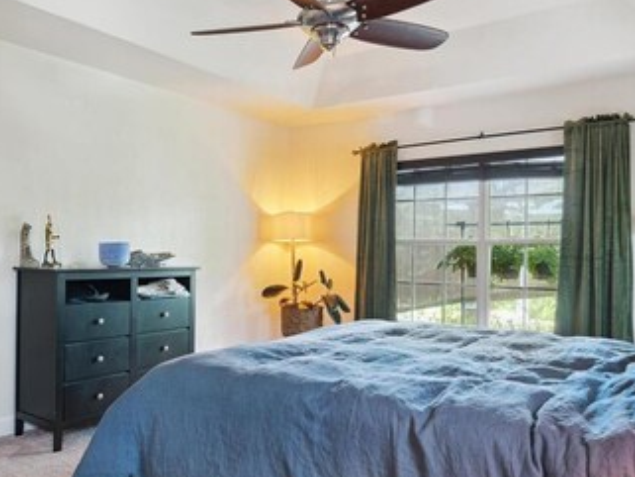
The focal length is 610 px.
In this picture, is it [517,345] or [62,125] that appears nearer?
[517,345]

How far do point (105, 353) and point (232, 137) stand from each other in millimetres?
2543

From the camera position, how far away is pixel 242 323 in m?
5.61

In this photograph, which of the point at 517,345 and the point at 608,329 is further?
the point at 608,329

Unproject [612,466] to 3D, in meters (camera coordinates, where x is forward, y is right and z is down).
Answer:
(1.52, 0.66, 0.52)

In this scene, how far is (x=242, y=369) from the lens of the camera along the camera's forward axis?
214cm

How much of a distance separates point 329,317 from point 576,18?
3033mm

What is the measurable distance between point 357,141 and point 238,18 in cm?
188

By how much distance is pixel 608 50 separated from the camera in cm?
428

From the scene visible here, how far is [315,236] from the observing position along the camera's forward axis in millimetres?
5931

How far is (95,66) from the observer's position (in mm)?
4067

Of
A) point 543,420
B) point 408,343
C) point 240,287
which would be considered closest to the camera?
point 543,420

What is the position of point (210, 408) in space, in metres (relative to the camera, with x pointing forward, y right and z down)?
(2.03, -0.37, 0.58)

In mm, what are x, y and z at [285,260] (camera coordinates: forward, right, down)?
(6094, -345, 222)

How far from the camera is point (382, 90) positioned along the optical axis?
5.04m

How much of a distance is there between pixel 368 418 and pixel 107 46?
294 centimetres

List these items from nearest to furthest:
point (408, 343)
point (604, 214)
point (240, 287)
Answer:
1. point (408, 343)
2. point (604, 214)
3. point (240, 287)

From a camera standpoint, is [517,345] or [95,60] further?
[95,60]

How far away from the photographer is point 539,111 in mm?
5031

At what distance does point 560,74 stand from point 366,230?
1846 mm

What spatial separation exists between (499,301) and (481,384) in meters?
3.25

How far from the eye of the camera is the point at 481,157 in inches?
205

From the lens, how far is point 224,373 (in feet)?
6.98
